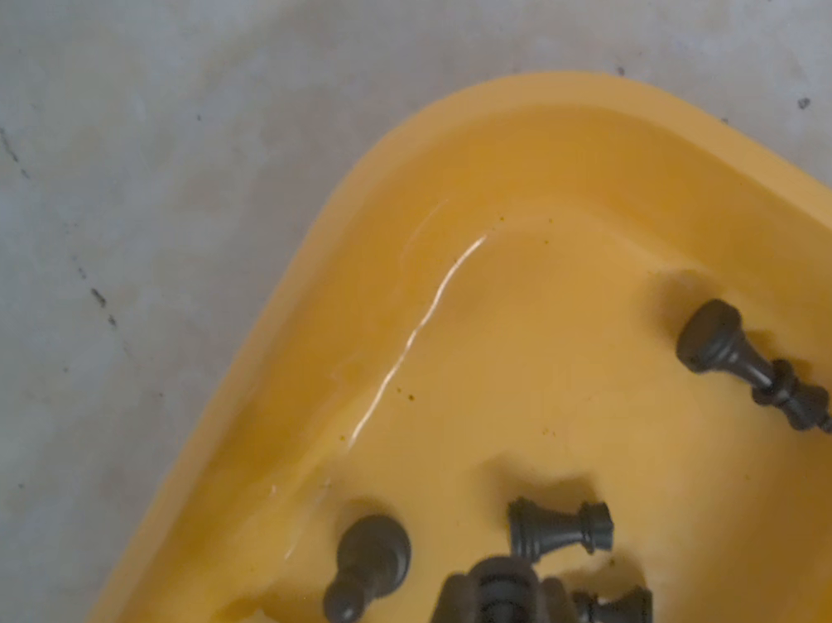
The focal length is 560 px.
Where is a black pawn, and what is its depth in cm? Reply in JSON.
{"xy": [372, 549], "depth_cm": 15.0}
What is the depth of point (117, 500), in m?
0.167
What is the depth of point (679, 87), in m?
0.158
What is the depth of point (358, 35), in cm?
16.3
